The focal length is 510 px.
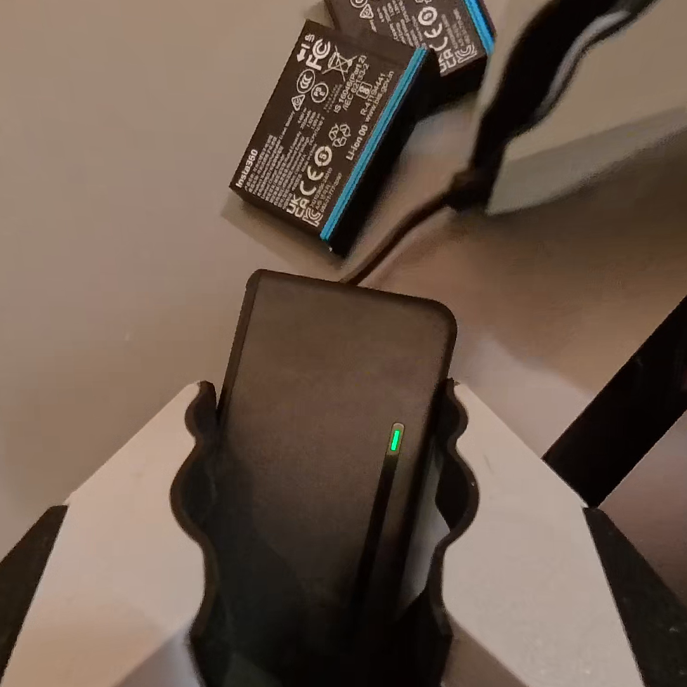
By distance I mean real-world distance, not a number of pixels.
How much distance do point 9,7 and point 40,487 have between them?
0.171m

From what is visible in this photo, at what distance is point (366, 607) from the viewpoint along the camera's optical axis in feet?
0.389

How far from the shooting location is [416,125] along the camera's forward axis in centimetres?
17.7

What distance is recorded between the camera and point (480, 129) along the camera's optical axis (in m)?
0.146

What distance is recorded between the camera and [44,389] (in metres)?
0.166

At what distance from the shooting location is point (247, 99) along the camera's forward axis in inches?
7.34

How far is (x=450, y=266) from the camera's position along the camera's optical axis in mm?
163

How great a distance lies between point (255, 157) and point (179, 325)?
0.055 metres

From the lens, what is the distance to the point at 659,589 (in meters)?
0.072

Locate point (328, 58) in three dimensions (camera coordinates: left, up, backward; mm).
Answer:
(5, 76, -164)

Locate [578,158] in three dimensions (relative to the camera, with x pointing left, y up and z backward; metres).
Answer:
(-0.050, 0.037, -0.121)

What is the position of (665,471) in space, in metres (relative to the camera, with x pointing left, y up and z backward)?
(-0.090, -0.037, -0.141)

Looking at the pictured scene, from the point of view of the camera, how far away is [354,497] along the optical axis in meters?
0.126

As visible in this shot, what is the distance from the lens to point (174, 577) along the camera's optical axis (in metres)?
0.072
